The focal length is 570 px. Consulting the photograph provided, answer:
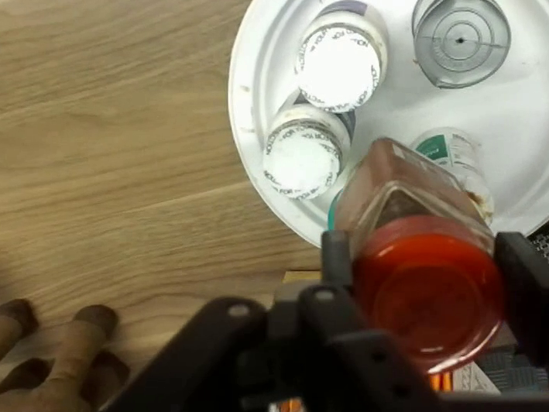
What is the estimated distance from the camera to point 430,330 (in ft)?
0.518

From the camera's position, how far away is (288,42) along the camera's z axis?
1.093 ft

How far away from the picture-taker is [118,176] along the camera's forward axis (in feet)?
1.319

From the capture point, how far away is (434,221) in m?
0.159

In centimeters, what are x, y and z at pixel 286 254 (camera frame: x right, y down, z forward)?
(0.9, 3.4, 40.5)

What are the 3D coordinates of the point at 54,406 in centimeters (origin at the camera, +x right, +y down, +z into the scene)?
(-13.8, 12.7, 37.6)

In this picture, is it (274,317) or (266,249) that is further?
(266,249)

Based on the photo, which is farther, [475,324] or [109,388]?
[109,388]

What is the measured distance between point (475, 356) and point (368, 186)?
68 mm

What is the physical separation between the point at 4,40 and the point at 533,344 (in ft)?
1.190

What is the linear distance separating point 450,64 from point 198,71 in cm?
16.2

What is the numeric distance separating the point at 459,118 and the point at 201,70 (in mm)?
162

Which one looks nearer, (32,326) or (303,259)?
(303,259)

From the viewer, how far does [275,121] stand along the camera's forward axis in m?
0.295

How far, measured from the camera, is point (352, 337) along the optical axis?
0.102 meters

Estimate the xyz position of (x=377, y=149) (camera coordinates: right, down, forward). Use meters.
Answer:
(0.043, -0.023, 0.231)

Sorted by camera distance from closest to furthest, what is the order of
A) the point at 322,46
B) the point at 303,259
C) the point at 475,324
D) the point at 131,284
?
the point at 475,324 < the point at 322,46 < the point at 303,259 < the point at 131,284

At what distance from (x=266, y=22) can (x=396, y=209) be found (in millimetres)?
184

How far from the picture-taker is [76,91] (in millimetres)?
380

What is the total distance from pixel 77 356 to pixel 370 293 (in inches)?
12.64

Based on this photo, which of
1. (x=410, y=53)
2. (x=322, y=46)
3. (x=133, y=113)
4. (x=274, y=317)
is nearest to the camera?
(x=274, y=317)

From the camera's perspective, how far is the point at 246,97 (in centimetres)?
33.8

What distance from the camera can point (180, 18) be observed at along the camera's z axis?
1.135 ft
